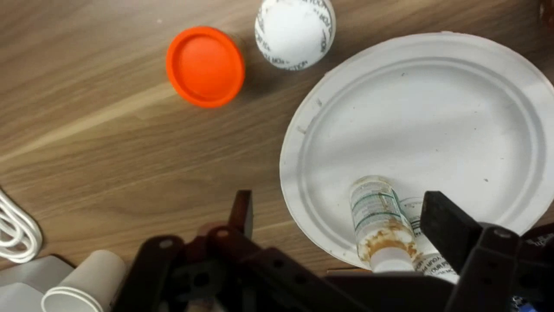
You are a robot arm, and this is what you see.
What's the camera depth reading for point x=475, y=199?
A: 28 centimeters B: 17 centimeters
A

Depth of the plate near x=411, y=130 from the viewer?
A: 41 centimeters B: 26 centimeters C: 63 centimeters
B

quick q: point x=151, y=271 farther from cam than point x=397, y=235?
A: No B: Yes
A

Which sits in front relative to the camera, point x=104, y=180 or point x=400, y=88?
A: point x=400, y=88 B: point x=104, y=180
A

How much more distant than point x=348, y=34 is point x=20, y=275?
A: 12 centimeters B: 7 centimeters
A

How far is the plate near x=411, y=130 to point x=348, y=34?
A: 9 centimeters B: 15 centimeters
A

